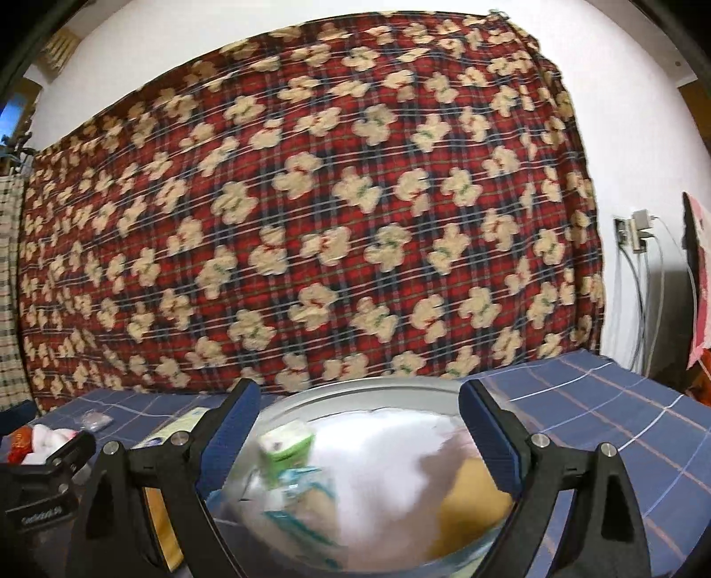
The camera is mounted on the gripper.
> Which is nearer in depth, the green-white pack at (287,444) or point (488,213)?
The green-white pack at (287,444).
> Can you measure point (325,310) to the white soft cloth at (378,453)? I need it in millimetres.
Approx. 232 millimetres.
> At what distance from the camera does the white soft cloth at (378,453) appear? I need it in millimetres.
Approx. 269 millimetres.
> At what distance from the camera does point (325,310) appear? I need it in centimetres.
Approx. 42.6 centimetres.
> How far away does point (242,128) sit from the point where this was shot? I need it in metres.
Approx. 0.384 metres.
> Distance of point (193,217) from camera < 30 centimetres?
No.
